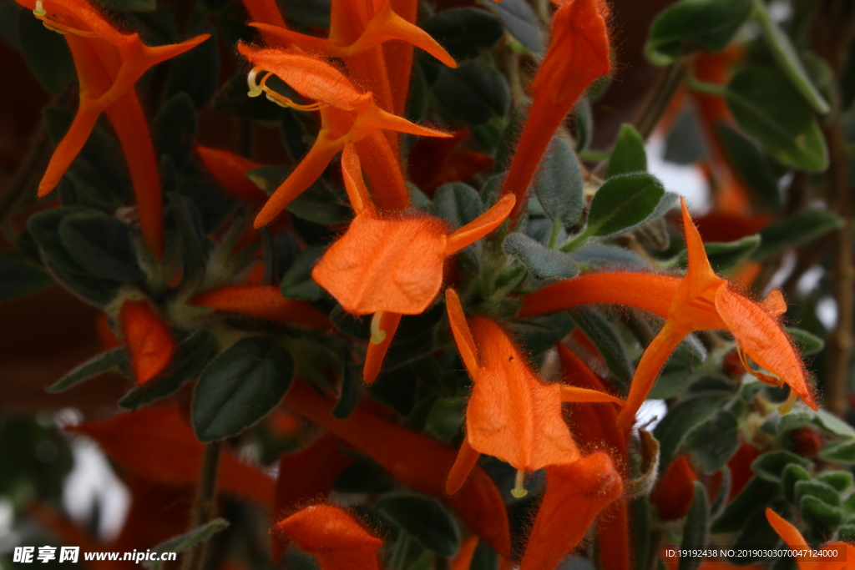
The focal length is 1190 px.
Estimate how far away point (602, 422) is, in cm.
28.0
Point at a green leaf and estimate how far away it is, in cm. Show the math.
Location: (240, 387)
Opposite edges: (196, 436), (280, 347)
Apparent size = sqrt((280 - 196)**2 + (436 - 347)**2) = 122 px
Actual size ~ 3.1 cm
Depth = focal length * actual size / apparent size = 1190 * 3.1 / 122 = 30.2 cm
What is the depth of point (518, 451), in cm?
22.9
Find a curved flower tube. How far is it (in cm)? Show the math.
Location: (688, 317)
Opposite edges: (527, 296), (798, 355)
Apparent size = sqrt((798 - 527)**2 + (355 - 296)**2) = 277 px
Actual size ~ 5.8 cm
Depth = focal length * actual size / apparent size = 1190 * 5.8 / 277 = 24.9 cm
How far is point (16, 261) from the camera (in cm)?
37.2
